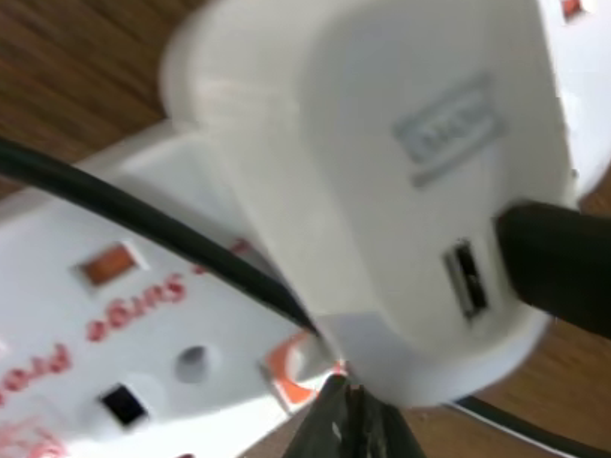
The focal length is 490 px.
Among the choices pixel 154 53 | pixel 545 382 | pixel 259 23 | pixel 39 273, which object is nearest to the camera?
pixel 259 23

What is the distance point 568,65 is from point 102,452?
0.409ft

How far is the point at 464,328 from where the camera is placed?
2.59 inches

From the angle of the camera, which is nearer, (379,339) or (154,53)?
(379,339)

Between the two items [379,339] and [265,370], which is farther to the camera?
[265,370]

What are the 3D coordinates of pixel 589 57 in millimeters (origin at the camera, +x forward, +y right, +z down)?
(109, 68, -41)

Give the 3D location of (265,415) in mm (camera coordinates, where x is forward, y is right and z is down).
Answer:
(100, -8, 38)

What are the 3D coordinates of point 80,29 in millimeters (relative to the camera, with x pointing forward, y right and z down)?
(92, -40, -36)

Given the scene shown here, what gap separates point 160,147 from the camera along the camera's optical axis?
0.077 meters

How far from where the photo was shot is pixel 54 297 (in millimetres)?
77

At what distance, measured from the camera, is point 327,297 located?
0.061 m

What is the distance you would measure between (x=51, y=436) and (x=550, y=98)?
0.090 m

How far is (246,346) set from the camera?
0.299 feet

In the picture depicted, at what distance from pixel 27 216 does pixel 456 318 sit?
0.062m

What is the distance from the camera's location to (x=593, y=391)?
0.201m

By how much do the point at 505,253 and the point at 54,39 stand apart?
8.5cm

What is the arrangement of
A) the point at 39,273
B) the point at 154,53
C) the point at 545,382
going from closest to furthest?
the point at 39,273 → the point at 154,53 → the point at 545,382

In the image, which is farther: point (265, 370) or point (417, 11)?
point (265, 370)

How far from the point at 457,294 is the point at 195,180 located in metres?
0.044

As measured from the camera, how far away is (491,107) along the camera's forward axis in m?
0.057

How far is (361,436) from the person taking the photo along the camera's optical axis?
0.240 feet

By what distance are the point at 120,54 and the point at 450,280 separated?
74 millimetres

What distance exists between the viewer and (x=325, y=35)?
48 mm
